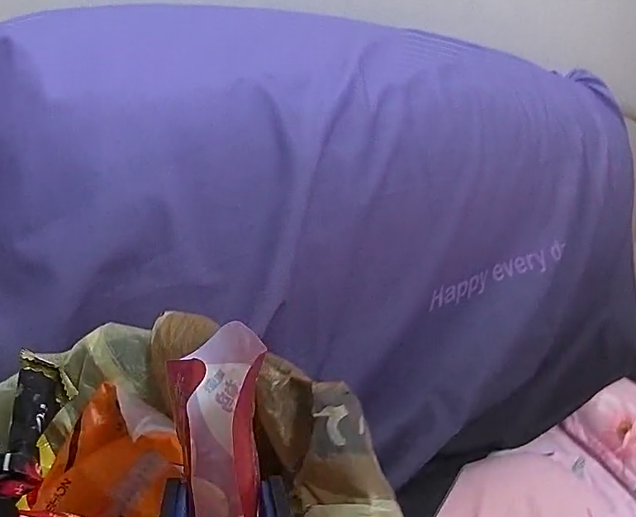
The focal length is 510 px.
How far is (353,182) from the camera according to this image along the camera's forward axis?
1.346 ft

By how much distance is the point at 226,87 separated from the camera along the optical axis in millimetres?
354

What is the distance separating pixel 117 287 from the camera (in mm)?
314

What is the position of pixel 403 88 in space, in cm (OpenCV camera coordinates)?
(8.5, -16.2, 46.4)

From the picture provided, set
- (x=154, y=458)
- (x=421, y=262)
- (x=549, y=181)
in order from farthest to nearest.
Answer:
(x=549, y=181) > (x=421, y=262) > (x=154, y=458)

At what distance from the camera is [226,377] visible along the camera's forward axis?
0.401ft

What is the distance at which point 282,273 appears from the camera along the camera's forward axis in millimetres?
366

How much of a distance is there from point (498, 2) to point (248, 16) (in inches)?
18.90

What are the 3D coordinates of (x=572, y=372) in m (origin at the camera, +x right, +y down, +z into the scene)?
(0.425, 0.161, 0.750)

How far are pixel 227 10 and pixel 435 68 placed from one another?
0.227m

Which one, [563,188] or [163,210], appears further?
[563,188]

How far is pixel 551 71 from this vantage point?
0.848 metres

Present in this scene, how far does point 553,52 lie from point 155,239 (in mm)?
852

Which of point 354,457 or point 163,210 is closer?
point 354,457

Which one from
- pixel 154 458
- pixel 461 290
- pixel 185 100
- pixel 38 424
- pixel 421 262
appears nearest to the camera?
pixel 38 424

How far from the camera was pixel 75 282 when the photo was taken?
11.77 inches

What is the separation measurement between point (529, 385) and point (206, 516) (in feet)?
2.188

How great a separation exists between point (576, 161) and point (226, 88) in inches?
21.43

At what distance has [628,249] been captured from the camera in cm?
87.2

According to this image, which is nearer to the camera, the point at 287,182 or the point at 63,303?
the point at 63,303

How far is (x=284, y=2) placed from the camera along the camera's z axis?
0.483 meters

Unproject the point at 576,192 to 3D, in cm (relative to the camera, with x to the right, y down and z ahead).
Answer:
(37.2, -11.1, 66.7)

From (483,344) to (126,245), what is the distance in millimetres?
408
